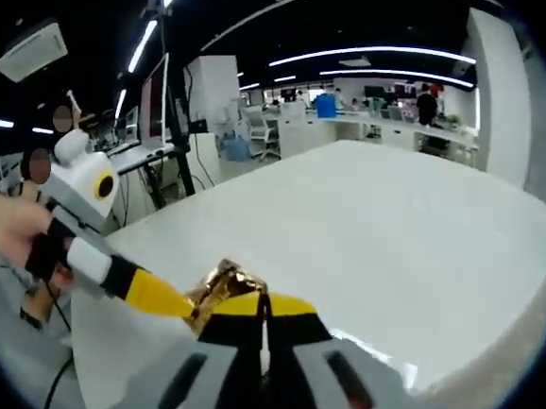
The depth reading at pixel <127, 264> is 9.8 centimeters.
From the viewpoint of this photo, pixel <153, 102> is 42.9 centimeters away.
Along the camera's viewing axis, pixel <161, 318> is 16.7 centimeters out.
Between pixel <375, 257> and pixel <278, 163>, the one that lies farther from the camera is pixel <278, 163>.
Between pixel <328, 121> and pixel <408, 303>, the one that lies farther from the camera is pixel <328, 121>.
